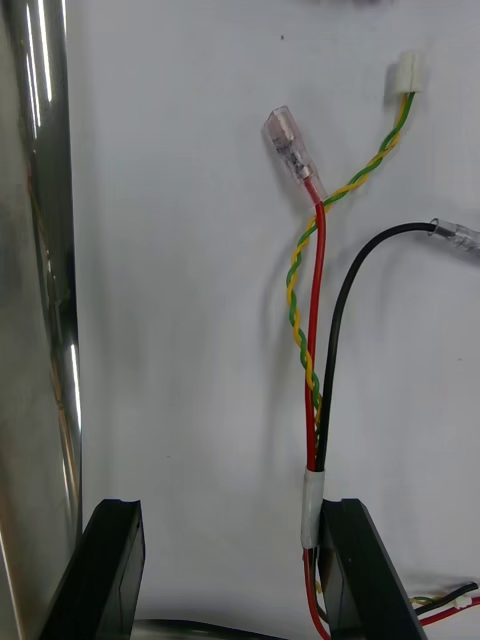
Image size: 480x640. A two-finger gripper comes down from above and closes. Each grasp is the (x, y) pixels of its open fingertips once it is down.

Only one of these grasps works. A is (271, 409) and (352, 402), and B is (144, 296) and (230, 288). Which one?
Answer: A

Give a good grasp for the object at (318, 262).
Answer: [[298, 438], [345, 331]]

